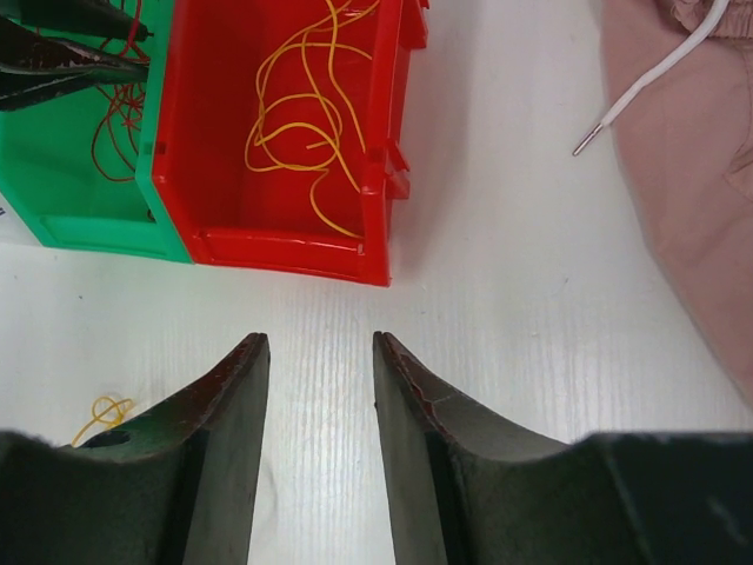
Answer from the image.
Prompt: If you want to line up with the pink cloth near [732, 223], is it a left or a right move?
Response: Right.

Prompt: How far does the hand need to go straight ahead to be even with the red bin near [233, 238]? Measure in inches.
Response: About 4.5 inches.

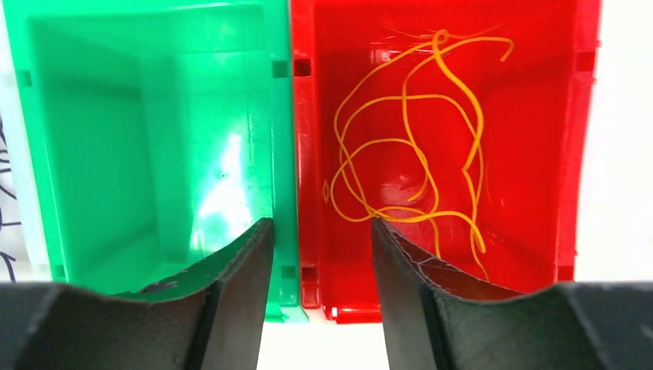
Prompt: If you want to line up with the green bin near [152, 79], is it a left or a right move?
Response: Left.

Prompt: How far does the hand need to go straight ahead to be even with the green bin? Measure in inches.
Response: About 3.9 inches.

